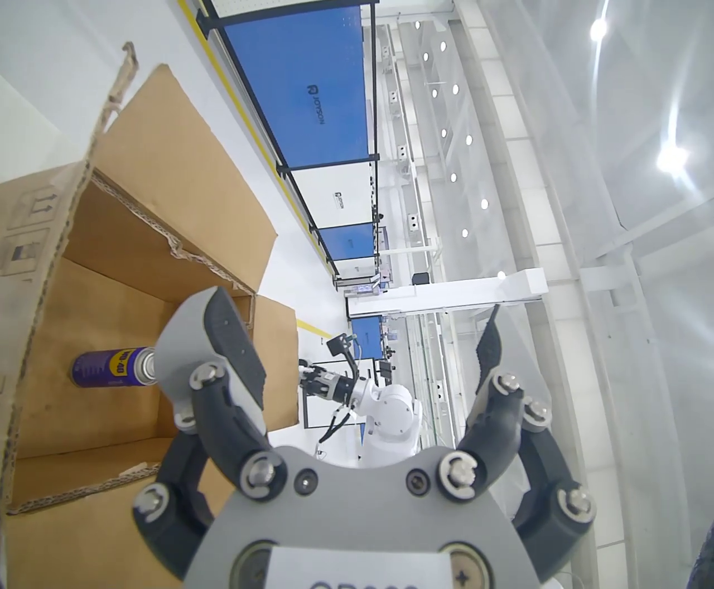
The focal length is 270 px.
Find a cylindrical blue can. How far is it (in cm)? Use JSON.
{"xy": [112, 367], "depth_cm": 28.2}
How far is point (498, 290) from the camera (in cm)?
646.8
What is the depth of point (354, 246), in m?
5.08
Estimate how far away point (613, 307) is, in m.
4.94
